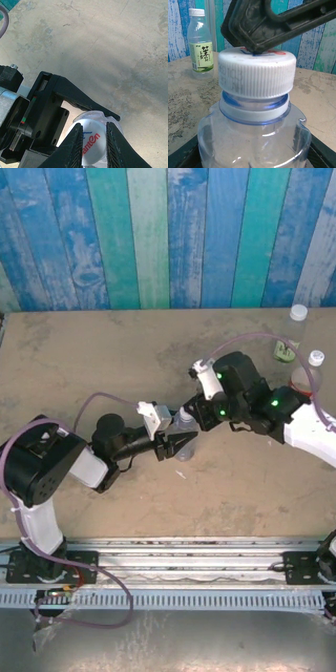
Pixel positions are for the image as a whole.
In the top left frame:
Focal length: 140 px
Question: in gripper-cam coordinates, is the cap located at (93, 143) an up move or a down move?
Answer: down

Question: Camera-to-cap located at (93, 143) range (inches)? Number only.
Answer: 4.0

